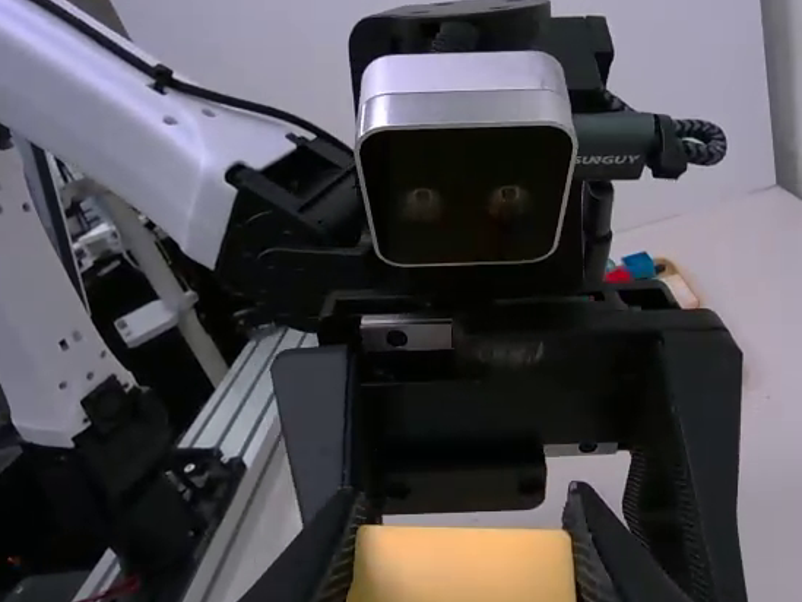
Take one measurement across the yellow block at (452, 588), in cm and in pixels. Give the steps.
Physical size ≈ 3.1 cm
Endpoints: (351, 588), (573, 588)
Size in pixels = 573 − 351 = 222 px
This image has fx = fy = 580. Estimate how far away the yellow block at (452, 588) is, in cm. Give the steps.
Depth = focal length × physical size / size in pixels = 580 × 3.1 / 222 = 8.1 cm
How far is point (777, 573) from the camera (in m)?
0.35
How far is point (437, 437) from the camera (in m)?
0.16
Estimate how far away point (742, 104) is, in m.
0.76
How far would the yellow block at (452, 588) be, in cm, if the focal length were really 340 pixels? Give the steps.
Depth = focal length × physical size / size in pixels = 340 × 3.1 / 222 = 4.7 cm
